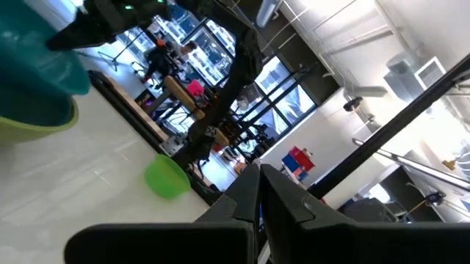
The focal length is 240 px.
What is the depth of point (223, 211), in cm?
6.4
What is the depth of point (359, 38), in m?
2.82
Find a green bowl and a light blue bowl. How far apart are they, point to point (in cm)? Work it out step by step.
Green bowl: pixel (167, 180), depth ≈ 53.8 cm
Light blue bowl: pixel (48, 70), depth ≈ 34.9 cm
Difference across the image ≈ 23.3 cm
Depth difference = 53.8 − 34.9 = 18.9 cm
Straight-line distance = √(difference across the image² + depth difference²) = √(23.3² + 18.9²) = 30.0 cm
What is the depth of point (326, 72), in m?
3.78
